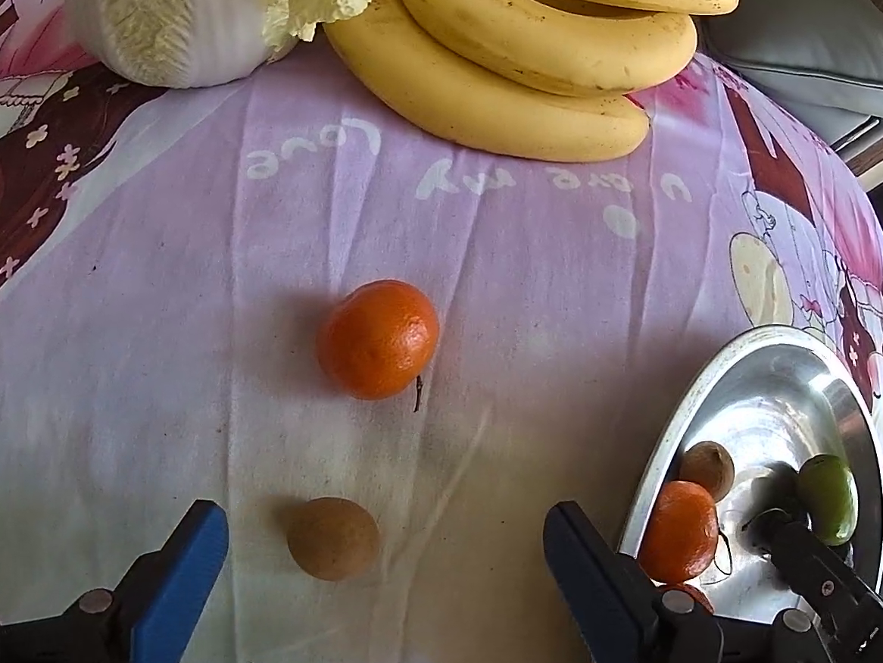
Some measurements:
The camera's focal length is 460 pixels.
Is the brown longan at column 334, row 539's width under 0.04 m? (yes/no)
Yes.
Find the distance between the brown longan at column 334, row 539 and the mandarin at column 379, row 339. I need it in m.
0.056
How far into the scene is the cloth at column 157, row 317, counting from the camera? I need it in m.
0.143
